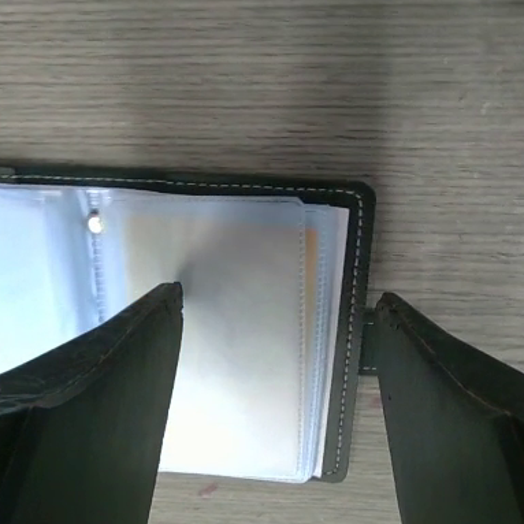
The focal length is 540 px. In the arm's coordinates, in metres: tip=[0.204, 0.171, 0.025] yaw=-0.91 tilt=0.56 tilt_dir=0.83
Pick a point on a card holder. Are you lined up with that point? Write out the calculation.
Card holder: pixel (335, 208)
Spot straight below the gripper: (280, 286)
Error right in the picture: about 0.015 m
Error up in the picture: about 0.025 m
Picture right, in the arm's axes = (cos(yaw), sin(yaw)) = (cos(-0.91), sin(-0.91)) = (0.614, -0.790)
Picture up, in the arm's axes = (-sin(yaw), cos(yaw)) = (0.790, 0.614)
Move = error right * picture right + error up * picture up = 0.015 * (0.614, -0.790) + 0.025 * (0.790, 0.614) = (0.029, 0.004) m
Goal = tip + move = (0.204, 0.171) + (0.029, 0.004) = (0.233, 0.175) m
Distance to move = sqrt(0.029^2 + 0.004^2) = 0.029 m
Lined up (within 0.02 m)? 0.029 >= 0.02, so no
